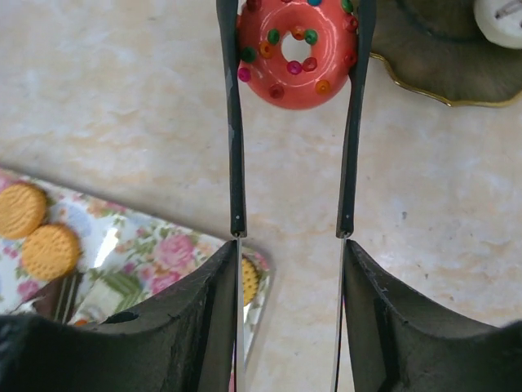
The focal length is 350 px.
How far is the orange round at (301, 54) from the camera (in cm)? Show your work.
Actual size ≈ 4.3 cm
Edge pixels: (244, 54), (348, 54)
Size in the image = 348 − 244 = 104 px
Distance = focal length × actual size ÷ size in the image = 350 × 4.3 ÷ 104 = 14.5 cm
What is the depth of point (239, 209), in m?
0.145
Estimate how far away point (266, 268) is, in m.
0.293
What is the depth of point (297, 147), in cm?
31.1
